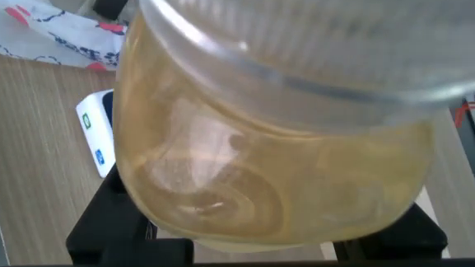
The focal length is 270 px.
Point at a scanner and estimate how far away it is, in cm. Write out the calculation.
Location: (96, 133)
Endpoints: (94, 93), (96, 165)
Size in pixels = sqrt((96 - 94)^2 + (165 - 93)^2) = 72 px
True size: about 8.6 cm
Depth = focal length * true size / size in pixels = 270 * 8.6 / 72 = 32.2 cm
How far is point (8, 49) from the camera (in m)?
0.293
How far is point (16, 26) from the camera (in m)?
0.279
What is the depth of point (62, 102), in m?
0.324
